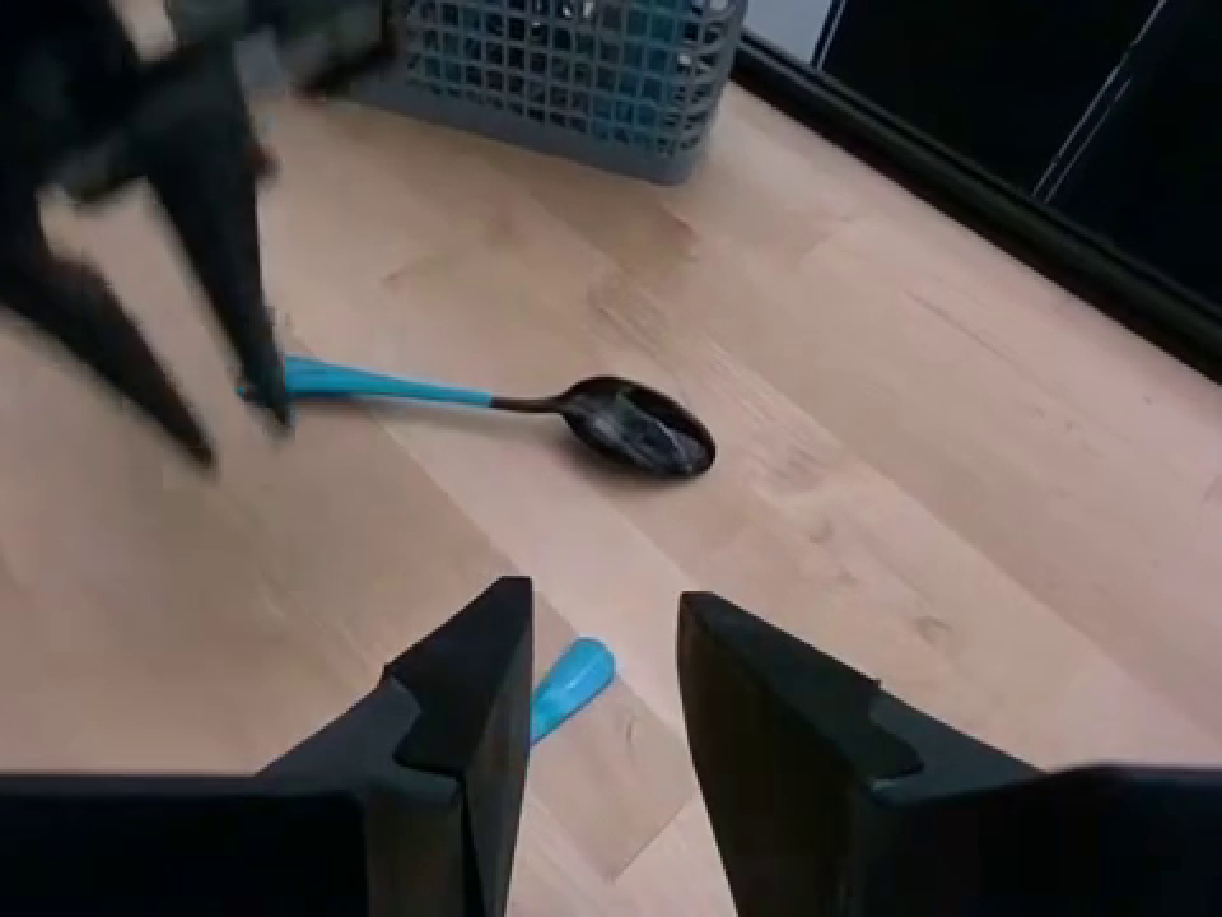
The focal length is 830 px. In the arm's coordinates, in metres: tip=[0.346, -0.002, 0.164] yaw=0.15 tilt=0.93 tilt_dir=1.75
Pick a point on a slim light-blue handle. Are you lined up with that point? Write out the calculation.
Slim light-blue handle: pixel (316, 378)
Spot straight below the gripper: (589, 829)
Offset right in the image ≈ -0.106 m
Offset up in the image ≈ 0.169 m
Image right, in the arm's axes = (cos(yaw), sin(yaw)) = (cos(0.15), sin(0.15)) = (0.989, 0.149)
Image up, in the arm's axes = (-sin(yaw), cos(yaw)) = (-0.149, 0.989)
Move = offset right × image right + offset up × image up = -0.106 × (0.989, 0.149) + 0.169 × (-0.149, 0.989) = (-0.130, 0.151) m
Target = tip + move = (0.346, -0.002) + (-0.130, 0.151) = (0.216, 0.149) m
Length of the move = √((-0.130)² + 0.151²) = 0.199 m
Lined up (within 0.02 m)? 0.199 ≥ 0.02, so no
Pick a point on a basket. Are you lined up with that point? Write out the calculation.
Basket: pixel (576, 77)
Spot straight below the gripper: (589, 829)
Offset right in the image ≈ 0.004 m
Offset up in the image ≈ 0.328 m
Image right, in the arm's axes = (cos(yaw), sin(yaw)) = (cos(0.15), sin(0.15)) = (0.989, 0.149)
Image up, in the arm's axes = (-sin(yaw), cos(yaw)) = (-0.149, 0.989)
Move = offset right × image right + offset up × image up = 0.004 × (0.989, 0.149) + 0.328 × (-0.149, 0.989) = (-0.045, 0.325) m
Target = tip + move = (0.346, -0.002) + (-0.045, 0.325) = (0.301, 0.323) m
Length of the move = √((-0.045)² + 0.325²) = 0.328 m
Lined up (within 0.02 m)? 0.328 ≥ 0.02, so no
